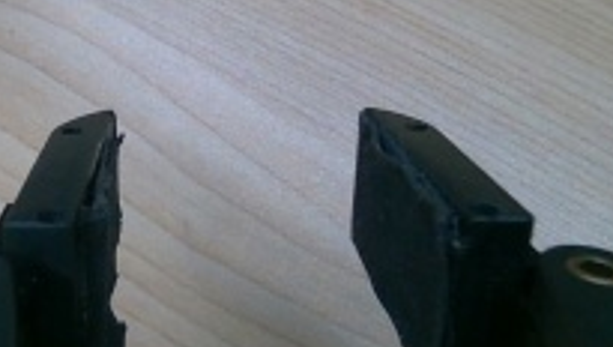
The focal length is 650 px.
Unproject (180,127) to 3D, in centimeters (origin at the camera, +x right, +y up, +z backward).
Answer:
(-3.1, 1.1, -15.9)

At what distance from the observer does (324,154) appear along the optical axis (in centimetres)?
15.8

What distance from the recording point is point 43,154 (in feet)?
0.276

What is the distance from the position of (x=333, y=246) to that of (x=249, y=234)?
0.061 feet

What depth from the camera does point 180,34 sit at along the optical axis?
169 mm

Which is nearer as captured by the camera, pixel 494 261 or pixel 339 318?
pixel 494 261

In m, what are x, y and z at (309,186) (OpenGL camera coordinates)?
(0.000, -0.003, -0.155)

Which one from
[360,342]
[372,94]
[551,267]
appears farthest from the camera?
[372,94]

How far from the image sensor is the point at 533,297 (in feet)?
0.247

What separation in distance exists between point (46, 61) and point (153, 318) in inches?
2.93

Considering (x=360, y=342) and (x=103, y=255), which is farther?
(x=360, y=342)

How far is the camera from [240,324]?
143 mm

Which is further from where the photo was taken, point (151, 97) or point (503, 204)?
point (151, 97)

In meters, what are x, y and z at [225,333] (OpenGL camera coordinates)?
(-0.018, -0.034, -0.142)

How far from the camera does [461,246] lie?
7.5 cm

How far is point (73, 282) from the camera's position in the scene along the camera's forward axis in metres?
0.069

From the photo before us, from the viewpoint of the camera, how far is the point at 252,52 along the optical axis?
168mm

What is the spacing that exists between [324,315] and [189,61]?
0.071 m

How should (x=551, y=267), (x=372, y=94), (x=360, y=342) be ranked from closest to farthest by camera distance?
(x=551, y=267) → (x=360, y=342) → (x=372, y=94)

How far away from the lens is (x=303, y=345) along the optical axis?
0.142m

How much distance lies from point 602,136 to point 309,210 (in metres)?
0.070

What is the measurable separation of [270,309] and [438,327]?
2.73 inches
